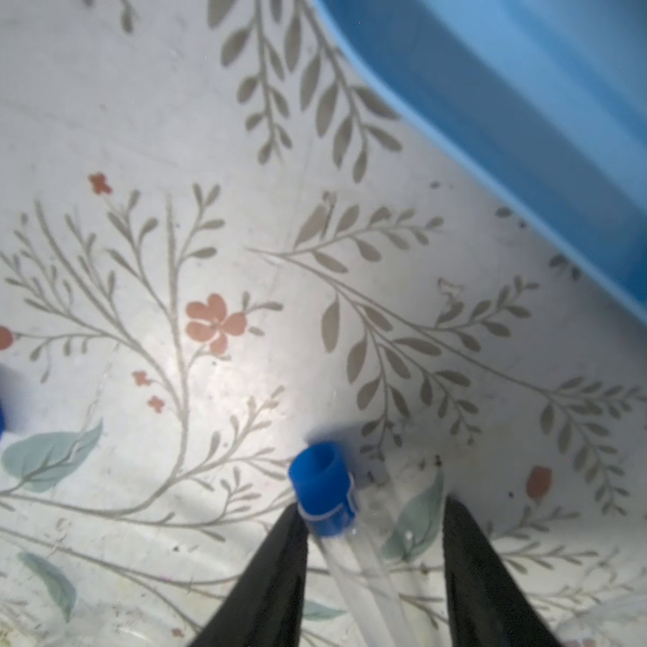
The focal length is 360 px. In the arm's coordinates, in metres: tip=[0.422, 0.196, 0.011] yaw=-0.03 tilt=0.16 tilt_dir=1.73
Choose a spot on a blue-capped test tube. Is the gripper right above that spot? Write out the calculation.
Blue-capped test tube: pixel (325, 493)
Spot straight below the gripper: (371, 517)
Error right in the image: about -0.010 m
Error up in the image: about 0.016 m
Image right, in the arm's axes = (cos(yaw), sin(yaw)) = (cos(-0.03), sin(-0.03)) = (1.000, -0.030)
Image up, in the arm's axes = (-sin(yaw), cos(yaw)) = (0.030, 1.000)
Move = error right * image right + error up * image up = -0.010 * (1.000, -0.030) + 0.016 * (0.030, 1.000) = (-0.010, 0.016) m
Goal = tip + move = (0.422, 0.196) + (-0.010, 0.016) = (0.412, 0.212) m
Distance to move = sqrt((-0.010)^2 + 0.016^2) = 0.019 m
Lined up (within 0.02 m)? 0.019 < 0.02, so yes
